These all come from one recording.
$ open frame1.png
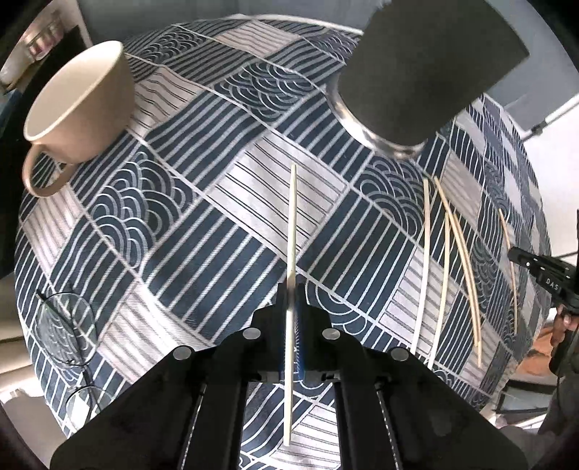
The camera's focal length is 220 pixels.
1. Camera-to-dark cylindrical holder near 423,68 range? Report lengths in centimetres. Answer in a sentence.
The dark cylindrical holder near 423,68 sits 9.9 cm from the camera.
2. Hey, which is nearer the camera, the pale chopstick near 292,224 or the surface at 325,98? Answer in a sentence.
Weighing the pale chopstick near 292,224 against the surface at 325,98 for camera distance, the nearer is the pale chopstick near 292,224.
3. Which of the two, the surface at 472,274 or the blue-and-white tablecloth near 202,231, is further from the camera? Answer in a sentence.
Measured from the camera, the farther of the surface at 472,274 and the blue-and-white tablecloth near 202,231 is the surface at 472,274.
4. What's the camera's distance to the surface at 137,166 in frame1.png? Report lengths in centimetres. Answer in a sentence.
Along the camera's viewing axis, the surface at 137,166 in frame1.png is 11.9 cm out.
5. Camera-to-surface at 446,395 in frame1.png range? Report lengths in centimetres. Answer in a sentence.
The surface at 446,395 in frame1.png is at a depth of 4.2 cm.
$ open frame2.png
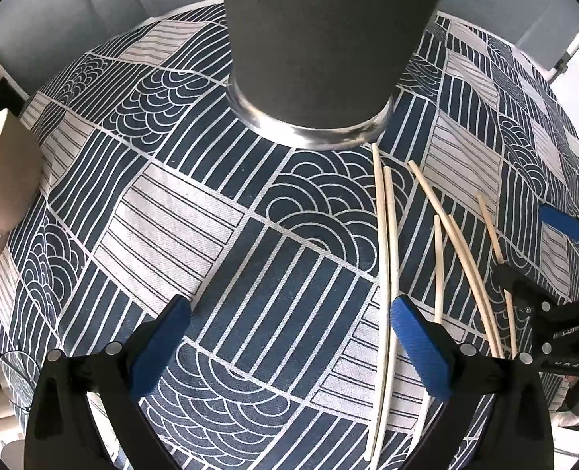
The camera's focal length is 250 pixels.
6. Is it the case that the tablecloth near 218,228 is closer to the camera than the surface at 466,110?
Yes.
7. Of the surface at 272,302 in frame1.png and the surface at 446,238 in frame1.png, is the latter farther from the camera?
Yes.
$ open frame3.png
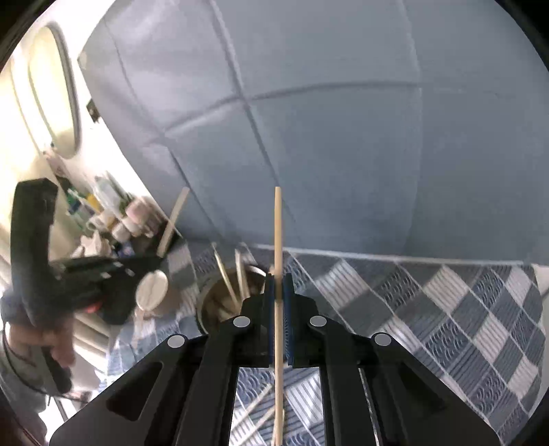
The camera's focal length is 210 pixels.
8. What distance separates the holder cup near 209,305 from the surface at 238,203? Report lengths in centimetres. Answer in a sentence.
The Euclidean distance from the holder cup near 209,305 to the surface at 238,203 measures 20.6 cm.
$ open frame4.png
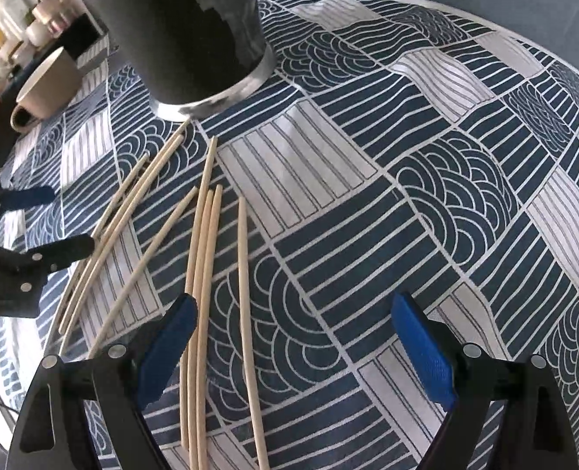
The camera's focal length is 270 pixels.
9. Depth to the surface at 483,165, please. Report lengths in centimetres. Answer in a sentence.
The z-distance from the camera to the surface at 483,165 is 13.5 cm.
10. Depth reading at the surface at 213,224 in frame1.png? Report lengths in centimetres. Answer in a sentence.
The depth of the surface at 213,224 in frame1.png is 12.3 cm.
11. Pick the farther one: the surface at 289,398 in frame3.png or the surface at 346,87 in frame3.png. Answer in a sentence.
Measured from the camera, the farther of the surface at 289,398 in frame3.png and the surface at 346,87 in frame3.png is the surface at 289,398 in frame3.png.
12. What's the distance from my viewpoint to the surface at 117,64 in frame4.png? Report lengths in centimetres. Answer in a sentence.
From where the picture was taken, the surface at 117,64 in frame4.png is about 24.3 cm away.
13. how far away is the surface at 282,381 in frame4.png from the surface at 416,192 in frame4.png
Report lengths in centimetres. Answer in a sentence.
In the real scene, the surface at 416,192 in frame4.png and the surface at 282,381 in frame4.png are separated by 12.3 cm, point to point.
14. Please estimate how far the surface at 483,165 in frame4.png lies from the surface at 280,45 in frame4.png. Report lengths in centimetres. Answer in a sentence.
From the surface at 483,165 in frame4.png to the surface at 280,45 in frame4.png it is 19.4 cm.
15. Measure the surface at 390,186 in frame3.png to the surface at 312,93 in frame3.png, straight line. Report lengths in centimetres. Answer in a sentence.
The surface at 390,186 in frame3.png and the surface at 312,93 in frame3.png are 15.4 cm apart.
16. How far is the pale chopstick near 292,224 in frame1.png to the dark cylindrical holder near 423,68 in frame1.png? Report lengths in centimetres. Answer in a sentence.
distance from the pale chopstick near 292,224 in frame1.png to the dark cylindrical holder near 423,68 in frame1.png is roughly 14.5 cm
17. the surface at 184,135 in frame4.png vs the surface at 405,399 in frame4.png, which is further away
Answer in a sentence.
Seen from the camera, of the surface at 184,135 in frame4.png and the surface at 405,399 in frame4.png the further one is the surface at 184,135 in frame4.png.
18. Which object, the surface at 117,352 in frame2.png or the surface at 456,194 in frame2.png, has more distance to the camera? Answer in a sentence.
Of the two, the surface at 117,352 in frame2.png and the surface at 456,194 in frame2.png, the farther is the surface at 456,194 in frame2.png.
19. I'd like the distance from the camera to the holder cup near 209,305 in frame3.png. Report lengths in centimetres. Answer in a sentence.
Measured from the camera, the holder cup near 209,305 in frame3.png is 24.0 cm away.
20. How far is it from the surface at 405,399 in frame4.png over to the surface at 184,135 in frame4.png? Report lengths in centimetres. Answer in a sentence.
The segment joining the surface at 405,399 in frame4.png and the surface at 184,135 in frame4.png has a length of 21.5 cm.
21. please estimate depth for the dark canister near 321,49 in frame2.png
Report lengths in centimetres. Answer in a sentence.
The range from the camera to the dark canister near 321,49 in frame2.png is 7.9 cm.
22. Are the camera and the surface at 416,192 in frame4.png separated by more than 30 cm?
No.
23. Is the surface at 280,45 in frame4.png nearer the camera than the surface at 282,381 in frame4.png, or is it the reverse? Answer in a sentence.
Of the surface at 280,45 in frame4.png and the surface at 282,381 in frame4.png, the shallower in depth is the surface at 282,381 in frame4.png.
